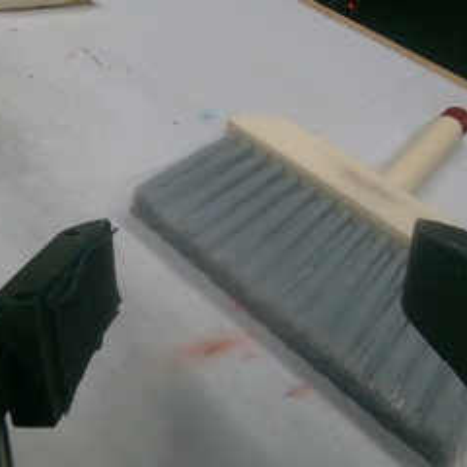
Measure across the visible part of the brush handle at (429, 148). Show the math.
Real size: about 2.0 cm
Opposite edges: (417, 137), (441, 160)
Size in pixels = sqrt((441 - 417)^2 + (160 - 137)^2) = 33 px
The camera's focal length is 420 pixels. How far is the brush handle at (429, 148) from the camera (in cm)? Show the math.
Depth = focal length * real size / size in pixels = 420 * 2.0 / 33 = 25.5 cm
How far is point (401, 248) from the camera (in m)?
0.180
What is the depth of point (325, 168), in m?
0.198
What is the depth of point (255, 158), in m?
0.200
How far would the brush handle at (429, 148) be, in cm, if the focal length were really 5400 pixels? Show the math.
Depth = focal length * real size / size in pixels = 5400 * 2.0 / 33 = 327.3 cm
